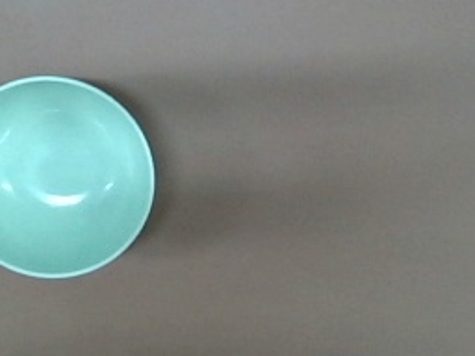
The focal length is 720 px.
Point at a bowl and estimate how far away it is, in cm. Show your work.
Location: (47, 156)
Opposite edges: (49, 76), (49, 277)
Apparent size = 277 − 76 = 201 px
True size ≈ 13.6 cm
Depth = focal length × true size / apparent size = 720 × 13.6 / 201 = 48.7 cm
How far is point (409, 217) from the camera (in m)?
0.522
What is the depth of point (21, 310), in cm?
54.0
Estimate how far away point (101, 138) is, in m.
0.508
